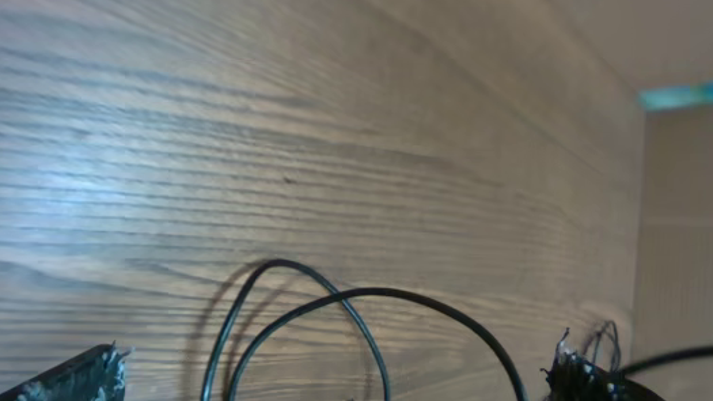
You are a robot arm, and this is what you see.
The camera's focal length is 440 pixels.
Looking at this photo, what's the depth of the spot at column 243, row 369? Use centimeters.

26.7 cm

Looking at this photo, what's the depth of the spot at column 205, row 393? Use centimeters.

24.8 cm

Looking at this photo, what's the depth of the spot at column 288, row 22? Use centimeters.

29.6 cm

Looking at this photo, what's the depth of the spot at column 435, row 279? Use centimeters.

40.0 cm

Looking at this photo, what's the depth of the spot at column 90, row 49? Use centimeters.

21.5 cm

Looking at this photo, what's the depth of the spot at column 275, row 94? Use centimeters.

28.8 cm

